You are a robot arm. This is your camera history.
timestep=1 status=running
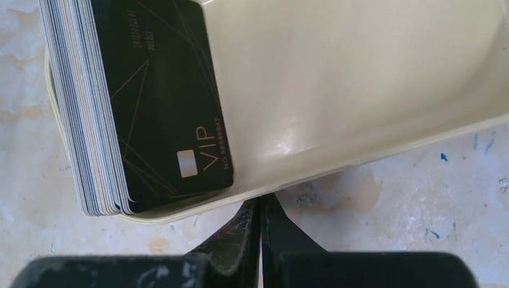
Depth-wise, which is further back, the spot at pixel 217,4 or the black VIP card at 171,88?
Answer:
the spot at pixel 217,4
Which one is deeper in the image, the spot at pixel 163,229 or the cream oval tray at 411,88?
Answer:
the spot at pixel 163,229
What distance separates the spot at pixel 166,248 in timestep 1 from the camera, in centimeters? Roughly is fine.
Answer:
17 cm
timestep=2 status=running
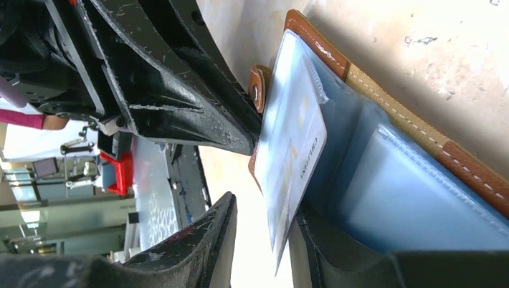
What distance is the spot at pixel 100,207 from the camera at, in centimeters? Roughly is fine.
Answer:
491 cm
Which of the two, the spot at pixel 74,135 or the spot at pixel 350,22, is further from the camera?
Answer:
the spot at pixel 74,135
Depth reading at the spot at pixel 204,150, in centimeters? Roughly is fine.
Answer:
31 cm
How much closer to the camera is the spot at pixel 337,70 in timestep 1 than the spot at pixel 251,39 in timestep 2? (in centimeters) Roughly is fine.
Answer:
7 cm
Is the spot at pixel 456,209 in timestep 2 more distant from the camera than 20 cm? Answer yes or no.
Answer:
no
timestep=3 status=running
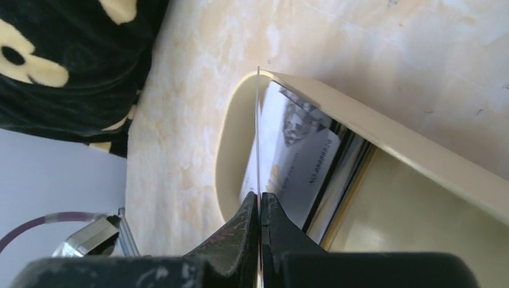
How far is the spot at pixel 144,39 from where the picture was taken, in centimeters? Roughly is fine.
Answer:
44 cm
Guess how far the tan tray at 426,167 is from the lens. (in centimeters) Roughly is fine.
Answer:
9 cm
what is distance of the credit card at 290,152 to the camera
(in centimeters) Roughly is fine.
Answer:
16 cm
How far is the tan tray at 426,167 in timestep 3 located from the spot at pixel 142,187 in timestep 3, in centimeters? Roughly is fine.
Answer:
54 cm
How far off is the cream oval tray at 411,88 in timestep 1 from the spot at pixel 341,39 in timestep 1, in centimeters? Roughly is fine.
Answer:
4 cm
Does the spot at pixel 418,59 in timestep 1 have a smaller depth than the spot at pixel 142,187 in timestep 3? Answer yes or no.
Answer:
yes
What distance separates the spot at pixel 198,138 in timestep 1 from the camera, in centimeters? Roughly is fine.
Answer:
14 cm
